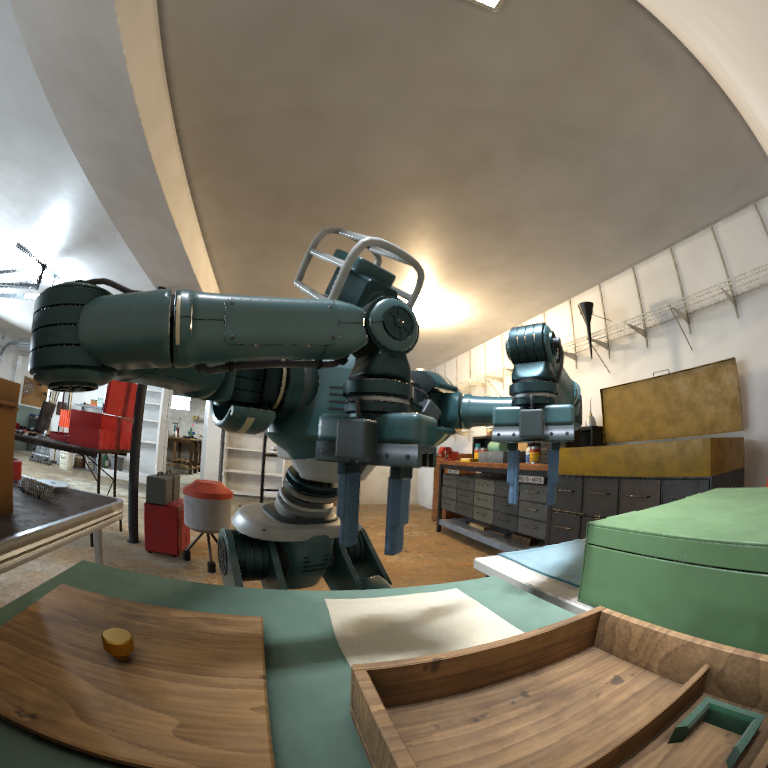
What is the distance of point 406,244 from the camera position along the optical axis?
2.508 meters

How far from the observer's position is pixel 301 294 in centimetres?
345.5

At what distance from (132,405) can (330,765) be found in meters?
3.153

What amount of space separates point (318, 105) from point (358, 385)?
163.4cm

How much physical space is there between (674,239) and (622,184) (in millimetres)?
815

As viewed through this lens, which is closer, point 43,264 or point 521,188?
point 521,188

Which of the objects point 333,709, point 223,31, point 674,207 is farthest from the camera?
point 674,207

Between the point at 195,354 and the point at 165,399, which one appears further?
the point at 165,399

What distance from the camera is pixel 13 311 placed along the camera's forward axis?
3442 millimetres

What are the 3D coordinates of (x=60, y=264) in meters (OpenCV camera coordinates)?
(-3.291, -1.216, 2.450)

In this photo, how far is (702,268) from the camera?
5.584 ft

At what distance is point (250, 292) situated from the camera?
134.12 inches

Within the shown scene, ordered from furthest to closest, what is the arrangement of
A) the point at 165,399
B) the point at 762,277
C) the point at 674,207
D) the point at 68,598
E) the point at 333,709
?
the point at 165,399 > the point at 674,207 > the point at 762,277 > the point at 68,598 > the point at 333,709

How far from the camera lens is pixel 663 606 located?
267 millimetres

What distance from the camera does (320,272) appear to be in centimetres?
299.3

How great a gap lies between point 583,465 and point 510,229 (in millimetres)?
1628

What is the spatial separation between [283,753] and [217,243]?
2978mm

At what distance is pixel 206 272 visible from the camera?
106.59 inches

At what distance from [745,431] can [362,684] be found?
8.232ft

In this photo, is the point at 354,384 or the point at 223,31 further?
the point at 223,31

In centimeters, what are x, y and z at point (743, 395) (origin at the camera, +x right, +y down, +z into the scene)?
(220.2, 7.0, 140.7)

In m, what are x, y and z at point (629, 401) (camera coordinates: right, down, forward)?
(1.844, 0.131, 2.258)

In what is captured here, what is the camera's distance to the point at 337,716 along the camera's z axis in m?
0.183
